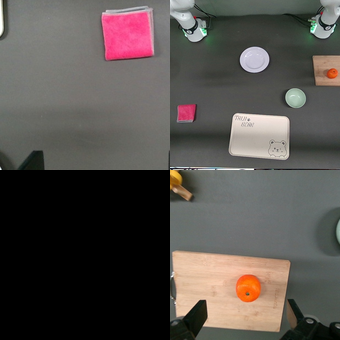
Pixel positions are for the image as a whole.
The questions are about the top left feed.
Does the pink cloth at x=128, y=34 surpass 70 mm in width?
Yes.

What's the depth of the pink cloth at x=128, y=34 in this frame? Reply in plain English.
From the viewpoint of this photo, the pink cloth at x=128, y=34 is 520 mm away.

